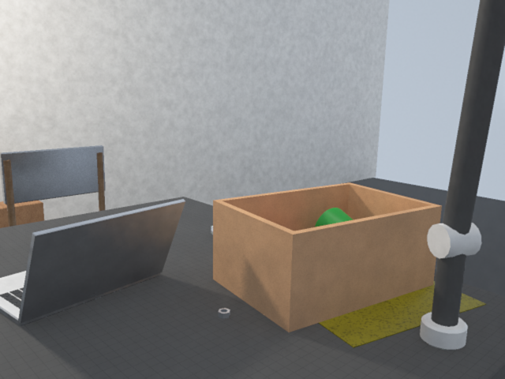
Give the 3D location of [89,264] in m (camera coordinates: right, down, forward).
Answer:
(-0.285, 0.130, 0.846)

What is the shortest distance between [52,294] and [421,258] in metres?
0.696

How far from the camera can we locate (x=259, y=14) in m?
4.415

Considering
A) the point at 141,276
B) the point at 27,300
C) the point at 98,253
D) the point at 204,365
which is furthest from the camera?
the point at 141,276

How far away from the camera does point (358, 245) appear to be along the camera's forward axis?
858mm

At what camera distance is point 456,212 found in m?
0.725

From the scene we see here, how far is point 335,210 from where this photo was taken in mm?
1059

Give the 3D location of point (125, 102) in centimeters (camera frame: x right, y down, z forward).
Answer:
(-97.0, -66.4, 368.3)

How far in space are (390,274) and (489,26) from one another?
47.2cm

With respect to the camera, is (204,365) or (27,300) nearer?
(204,365)

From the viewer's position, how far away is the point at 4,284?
941 mm

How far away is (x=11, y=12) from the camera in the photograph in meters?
3.060

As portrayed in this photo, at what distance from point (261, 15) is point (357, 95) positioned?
171.6cm

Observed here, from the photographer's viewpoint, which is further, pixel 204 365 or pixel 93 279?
pixel 93 279

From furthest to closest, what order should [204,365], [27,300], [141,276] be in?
1. [141,276]
2. [27,300]
3. [204,365]

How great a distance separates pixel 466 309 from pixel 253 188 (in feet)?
12.718

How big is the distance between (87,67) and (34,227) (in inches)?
93.86

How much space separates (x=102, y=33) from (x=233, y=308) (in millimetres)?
3091

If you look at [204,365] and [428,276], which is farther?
[428,276]

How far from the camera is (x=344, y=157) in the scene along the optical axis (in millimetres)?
5646

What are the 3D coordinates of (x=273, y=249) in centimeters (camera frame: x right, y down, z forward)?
(3.5, 10.2, 81.7)

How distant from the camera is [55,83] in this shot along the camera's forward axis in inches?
130.56

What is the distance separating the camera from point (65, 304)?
0.859m
